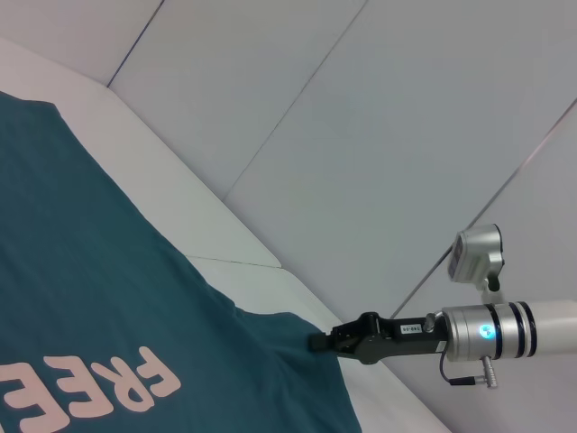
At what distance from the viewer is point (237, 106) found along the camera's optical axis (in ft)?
3.321

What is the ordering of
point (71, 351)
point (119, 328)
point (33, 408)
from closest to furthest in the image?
point (33, 408) → point (71, 351) → point (119, 328)

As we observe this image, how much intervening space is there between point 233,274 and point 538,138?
47.7 cm

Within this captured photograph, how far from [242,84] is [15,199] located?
0.570m

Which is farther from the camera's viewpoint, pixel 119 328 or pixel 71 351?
pixel 119 328

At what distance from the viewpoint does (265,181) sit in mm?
981

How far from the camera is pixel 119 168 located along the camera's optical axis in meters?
0.792

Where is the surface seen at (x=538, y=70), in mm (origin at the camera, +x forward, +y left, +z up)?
(796, -367, 215)

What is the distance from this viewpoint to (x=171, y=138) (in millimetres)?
1077

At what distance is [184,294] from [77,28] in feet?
2.201

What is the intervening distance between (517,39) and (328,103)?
298 mm

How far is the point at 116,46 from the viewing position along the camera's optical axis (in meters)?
1.094

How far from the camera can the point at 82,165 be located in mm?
688

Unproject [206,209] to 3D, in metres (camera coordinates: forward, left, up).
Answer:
(0.909, 0.127, 0.018)

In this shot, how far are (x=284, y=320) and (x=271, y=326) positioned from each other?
1.61 inches

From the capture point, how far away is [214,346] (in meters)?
0.531

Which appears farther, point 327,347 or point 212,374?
point 327,347

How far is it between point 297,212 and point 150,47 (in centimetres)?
46.7

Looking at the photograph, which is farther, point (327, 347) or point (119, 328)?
point (327, 347)

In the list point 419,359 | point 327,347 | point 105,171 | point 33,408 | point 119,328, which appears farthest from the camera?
point 419,359

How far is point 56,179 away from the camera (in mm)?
610

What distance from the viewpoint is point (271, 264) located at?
90.0cm

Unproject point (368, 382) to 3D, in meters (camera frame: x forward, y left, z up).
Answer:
(0.741, -0.115, -0.217)
